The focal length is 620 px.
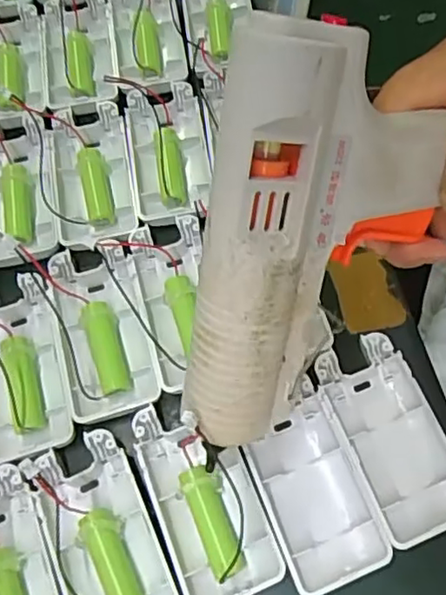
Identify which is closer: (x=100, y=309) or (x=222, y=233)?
(x=222, y=233)

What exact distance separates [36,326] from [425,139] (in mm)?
222

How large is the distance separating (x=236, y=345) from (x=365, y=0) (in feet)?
4.258

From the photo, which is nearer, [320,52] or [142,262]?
[320,52]

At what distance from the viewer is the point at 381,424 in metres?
0.307

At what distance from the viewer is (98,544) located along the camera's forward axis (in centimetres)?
28.9

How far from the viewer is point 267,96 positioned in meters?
0.202

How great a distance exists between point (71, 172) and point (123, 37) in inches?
4.00

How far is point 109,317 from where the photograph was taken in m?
0.329

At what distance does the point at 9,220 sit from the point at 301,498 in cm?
22.4

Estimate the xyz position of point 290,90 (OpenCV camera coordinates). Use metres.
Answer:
(0.022, -0.068, 0.199)

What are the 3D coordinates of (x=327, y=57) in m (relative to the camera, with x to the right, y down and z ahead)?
(0.034, -0.079, 0.198)

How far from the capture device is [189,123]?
0.381m

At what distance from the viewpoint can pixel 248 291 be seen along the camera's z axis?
23.2cm

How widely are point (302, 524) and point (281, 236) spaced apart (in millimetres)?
145

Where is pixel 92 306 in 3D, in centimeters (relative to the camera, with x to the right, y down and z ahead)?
(-6.8, 0.4, 32.9)

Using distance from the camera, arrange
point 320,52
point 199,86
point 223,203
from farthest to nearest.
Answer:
point 199,86 > point 223,203 > point 320,52

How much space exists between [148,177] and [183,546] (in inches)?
8.05

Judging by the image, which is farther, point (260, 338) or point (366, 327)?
point (366, 327)

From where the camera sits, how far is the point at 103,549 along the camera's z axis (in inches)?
11.33

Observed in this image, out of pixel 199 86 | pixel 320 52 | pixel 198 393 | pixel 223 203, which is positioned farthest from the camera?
pixel 199 86

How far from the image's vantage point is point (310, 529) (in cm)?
29.3

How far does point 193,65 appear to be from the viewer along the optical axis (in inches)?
14.97
